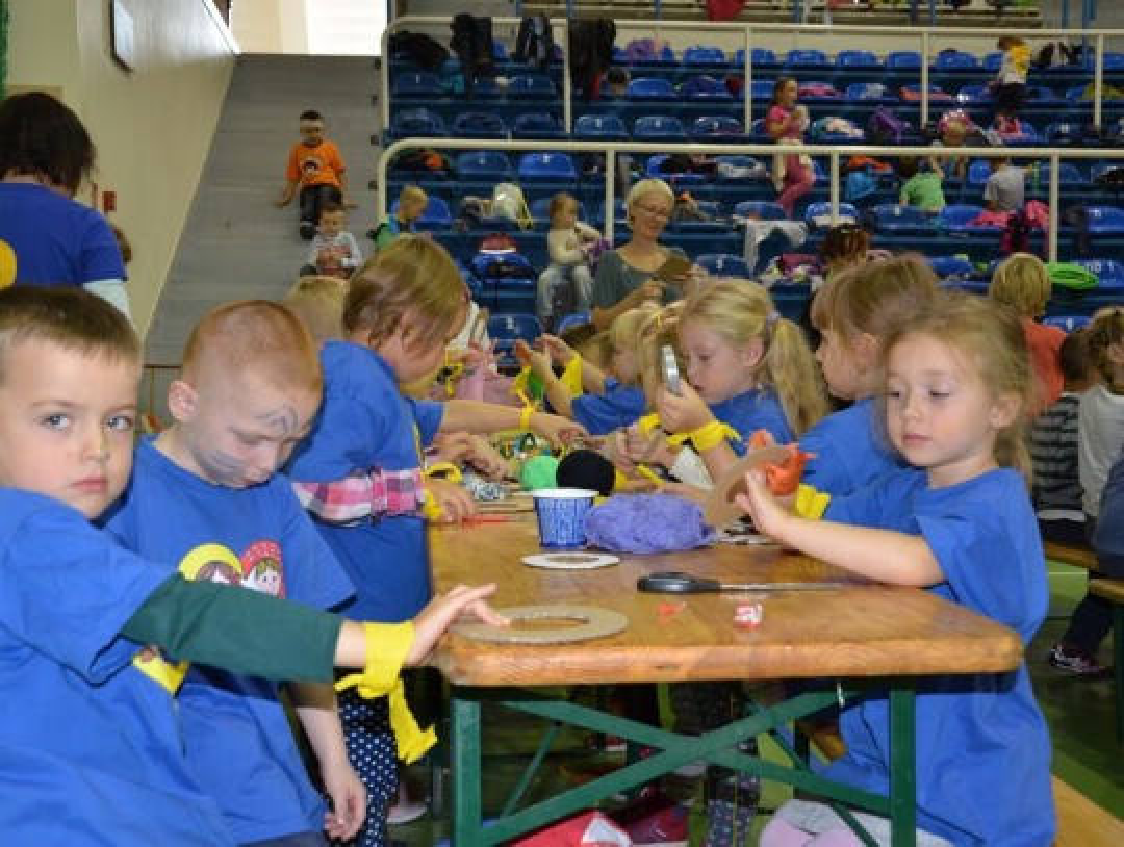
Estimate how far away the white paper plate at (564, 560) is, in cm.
214.6
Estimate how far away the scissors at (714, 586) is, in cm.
190.4
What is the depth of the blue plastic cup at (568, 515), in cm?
233.4
